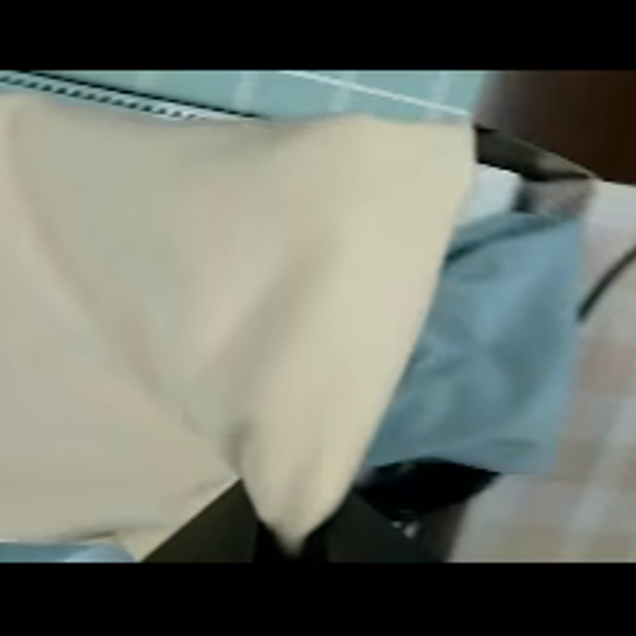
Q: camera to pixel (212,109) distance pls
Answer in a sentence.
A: It's 37.7 cm away.
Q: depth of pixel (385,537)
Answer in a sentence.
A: It's about 14.2 cm away.
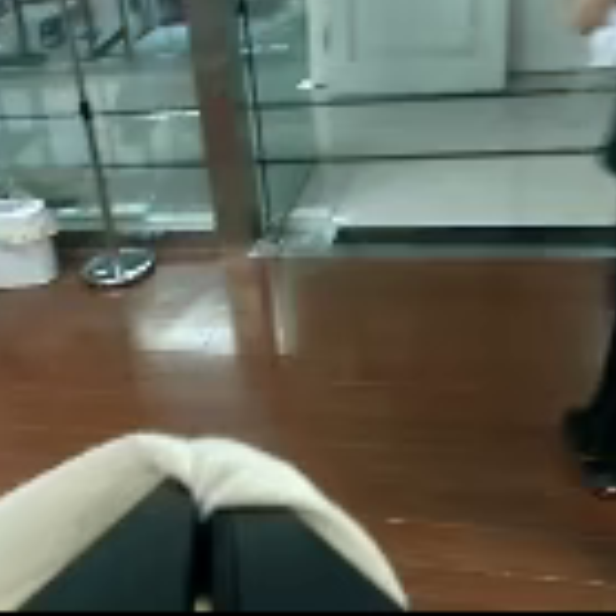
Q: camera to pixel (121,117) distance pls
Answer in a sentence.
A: It's 403.8 cm away.
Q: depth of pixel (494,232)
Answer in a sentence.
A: It's about 362.4 cm away.
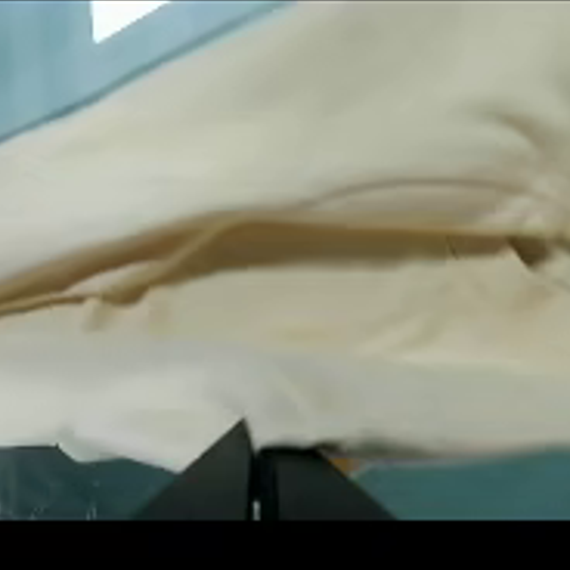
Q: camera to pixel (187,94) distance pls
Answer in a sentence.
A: It's 42.1 cm away.
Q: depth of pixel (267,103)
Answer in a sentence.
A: It's about 38.6 cm away.
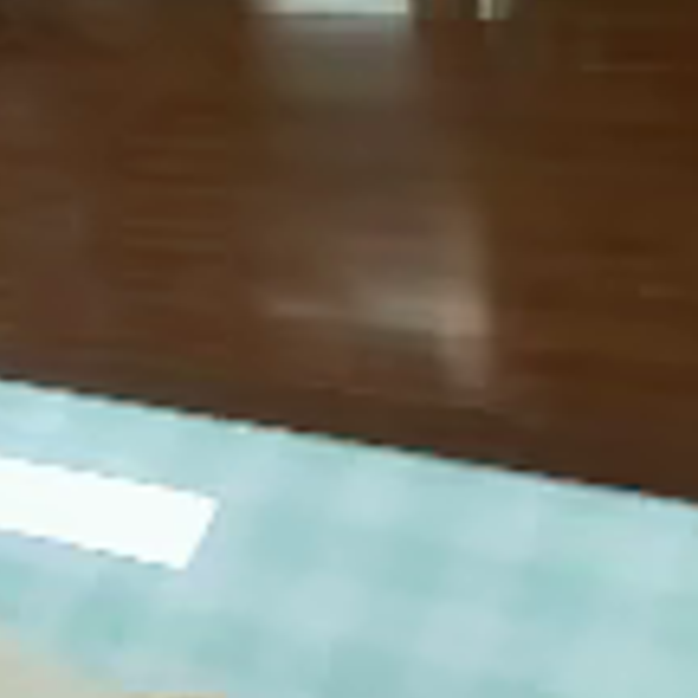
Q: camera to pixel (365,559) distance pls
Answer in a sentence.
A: It's 82.8 cm away.
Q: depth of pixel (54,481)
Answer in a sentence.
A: It's about 89.7 cm away.
